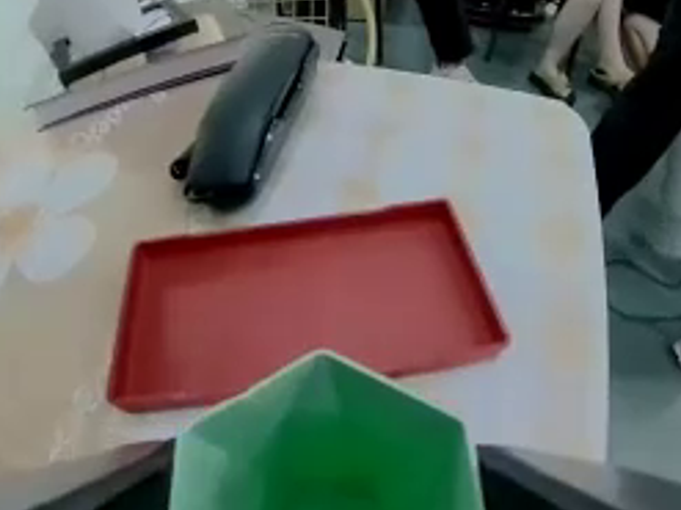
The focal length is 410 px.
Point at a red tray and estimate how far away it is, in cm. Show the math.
Location: (381, 290)
Edge pixels: (118, 330), (482, 279)
Size in pixels = √((482 − 118)² + (330 − 279)²) = 368 px
Actual size ≈ 20.1 cm
Depth = focal length × actual size ÷ size in pixels = 410 × 20.1 ÷ 368 = 22.4 cm
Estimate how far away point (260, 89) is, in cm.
28.4
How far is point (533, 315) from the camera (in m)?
0.214
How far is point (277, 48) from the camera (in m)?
0.315
